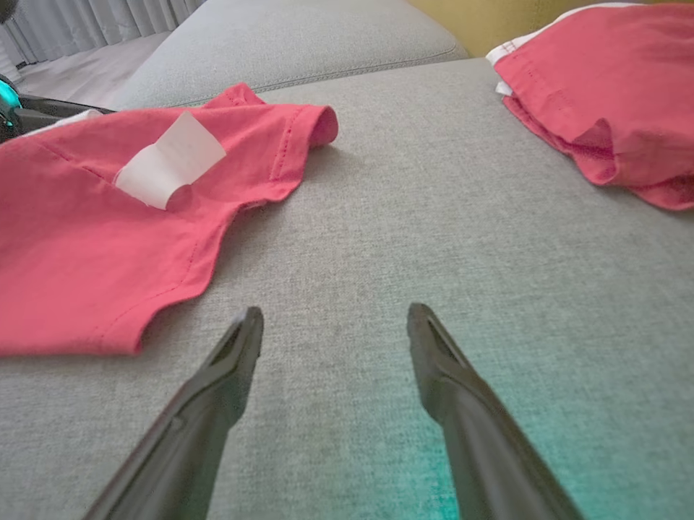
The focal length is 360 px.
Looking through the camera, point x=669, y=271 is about 13.4 cm away.
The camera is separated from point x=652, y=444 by 9.7 cm.
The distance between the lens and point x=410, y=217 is 16.4 cm.
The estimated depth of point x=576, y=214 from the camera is 15.8 cm.
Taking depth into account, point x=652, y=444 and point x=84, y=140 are 25.0 cm apart.
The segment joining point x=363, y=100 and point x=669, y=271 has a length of 21.4 cm.
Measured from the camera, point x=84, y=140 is 17.0 cm away.
